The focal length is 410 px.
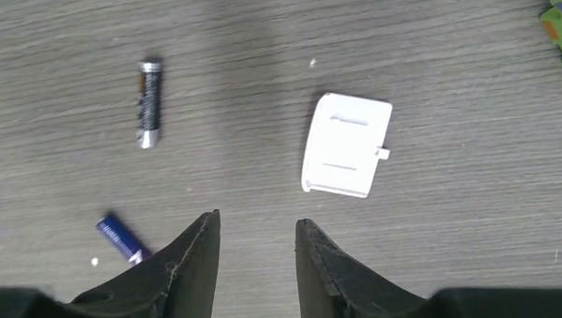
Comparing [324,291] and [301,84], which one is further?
[301,84]

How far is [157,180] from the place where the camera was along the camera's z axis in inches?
8.53

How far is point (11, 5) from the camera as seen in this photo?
0.622 feet

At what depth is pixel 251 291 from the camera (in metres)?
0.24

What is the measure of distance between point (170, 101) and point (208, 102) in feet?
0.06

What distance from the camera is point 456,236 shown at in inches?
8.42

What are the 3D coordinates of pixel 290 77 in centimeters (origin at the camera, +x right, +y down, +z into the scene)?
(0.4, -3.8, 19.2)

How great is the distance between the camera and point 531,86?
0.18 m

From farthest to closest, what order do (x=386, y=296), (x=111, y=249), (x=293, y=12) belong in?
(x=111, y=249) → (x=293, y=12) → (x=386, y=296)

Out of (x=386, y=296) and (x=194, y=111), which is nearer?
(x=386, y=296)

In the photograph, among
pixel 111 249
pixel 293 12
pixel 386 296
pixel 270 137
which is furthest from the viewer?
pixel 111 249

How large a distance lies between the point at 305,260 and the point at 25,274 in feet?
0.74

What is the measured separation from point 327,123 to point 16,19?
15.8cm

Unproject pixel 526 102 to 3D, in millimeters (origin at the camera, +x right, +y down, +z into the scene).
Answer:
(110, -25, 187)

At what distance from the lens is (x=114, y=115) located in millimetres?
205

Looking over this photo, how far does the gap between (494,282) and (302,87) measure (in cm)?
15.0

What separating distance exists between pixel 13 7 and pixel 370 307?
8.32 inches

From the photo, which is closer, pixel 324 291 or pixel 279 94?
pixel 324 291

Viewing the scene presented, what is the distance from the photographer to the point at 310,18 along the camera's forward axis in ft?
0.60

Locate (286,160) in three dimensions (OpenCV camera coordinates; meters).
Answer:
(0.003, 0.001, 0.207)

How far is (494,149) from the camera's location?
7.72 inches

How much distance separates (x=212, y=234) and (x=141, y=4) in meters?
0.12

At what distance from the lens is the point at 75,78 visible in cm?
20.0
